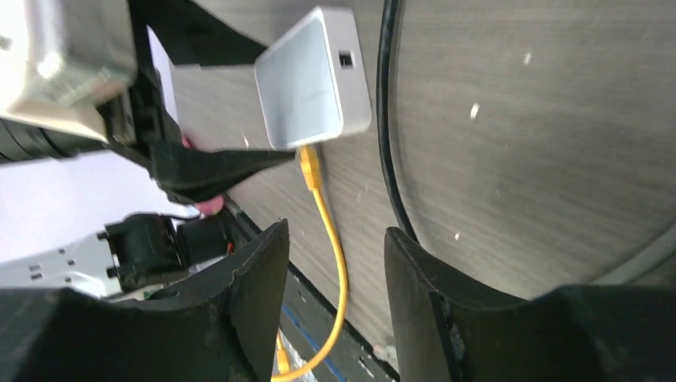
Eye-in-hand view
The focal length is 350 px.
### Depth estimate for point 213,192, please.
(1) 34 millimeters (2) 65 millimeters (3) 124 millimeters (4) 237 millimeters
(4) 237 millimeters

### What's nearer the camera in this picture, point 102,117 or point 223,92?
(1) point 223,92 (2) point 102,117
(2) point 102,117

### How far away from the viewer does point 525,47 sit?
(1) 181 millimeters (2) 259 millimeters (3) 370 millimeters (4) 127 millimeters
(4) 127 millimeters

